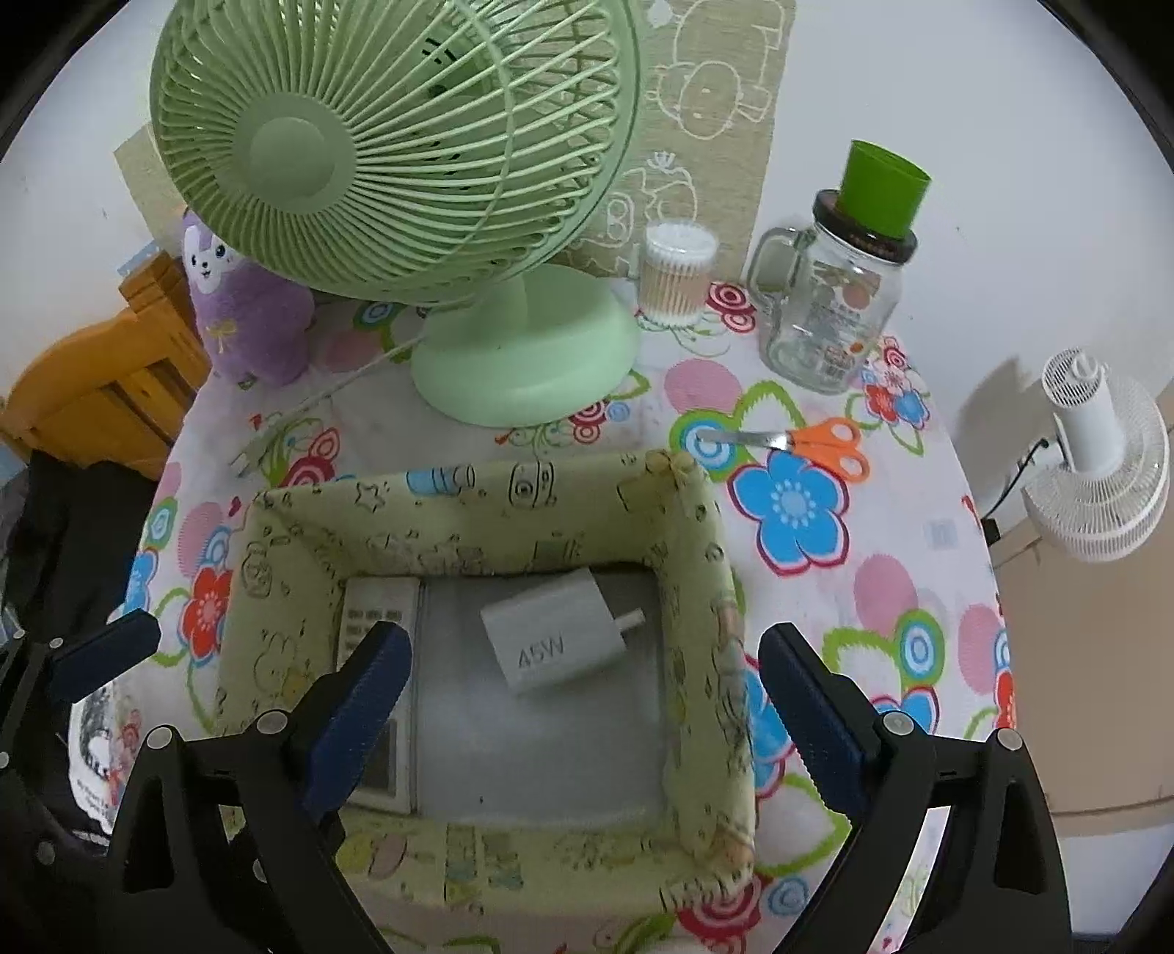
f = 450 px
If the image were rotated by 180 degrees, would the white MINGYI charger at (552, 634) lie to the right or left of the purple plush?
left

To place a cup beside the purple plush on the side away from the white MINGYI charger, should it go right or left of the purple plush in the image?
left

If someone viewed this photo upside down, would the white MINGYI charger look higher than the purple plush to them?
yes

